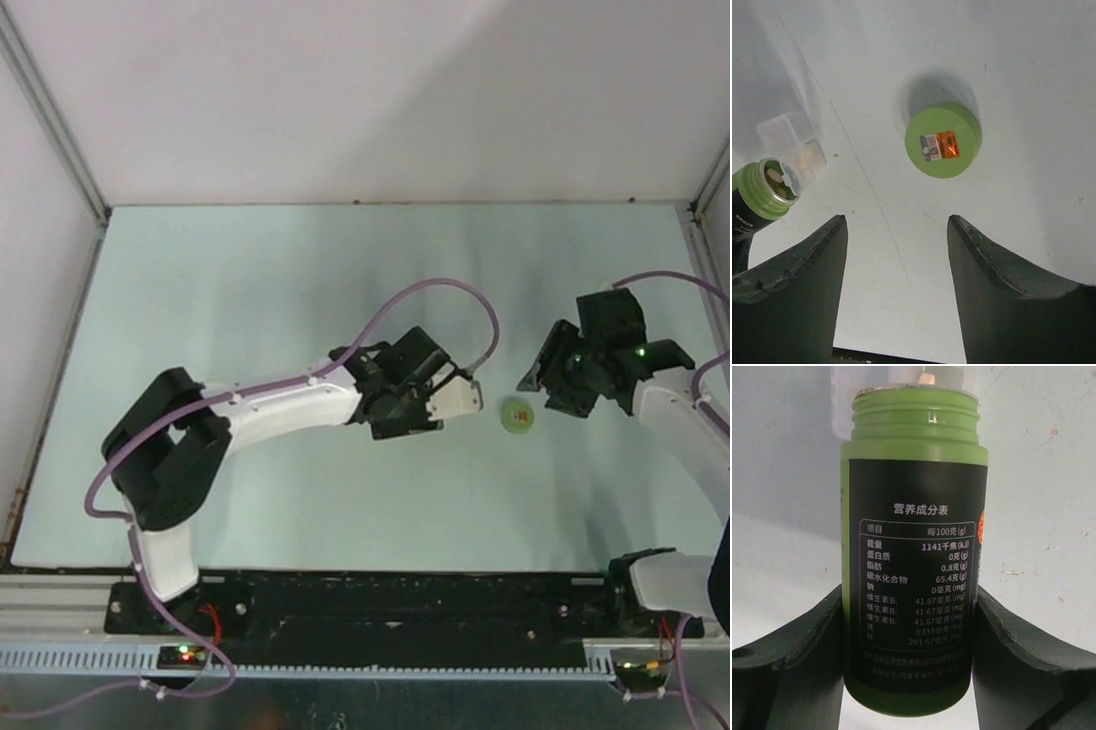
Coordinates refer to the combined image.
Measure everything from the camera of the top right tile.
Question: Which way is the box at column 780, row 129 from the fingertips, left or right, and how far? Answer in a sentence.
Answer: The left/right displacement of the box at column 780, row 129 relative to the tool tip is 9.6 cm left.

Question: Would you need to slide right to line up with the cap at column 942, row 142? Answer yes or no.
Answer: yes

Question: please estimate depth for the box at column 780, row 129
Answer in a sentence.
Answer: The photo places the box at column 780, row 129 at a depth of 26.6 cm.

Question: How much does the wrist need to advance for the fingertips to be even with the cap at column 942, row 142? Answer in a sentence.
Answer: For the fingertips to be even with the cap at column 942, row 142, the arm must advance 7.3 cm.

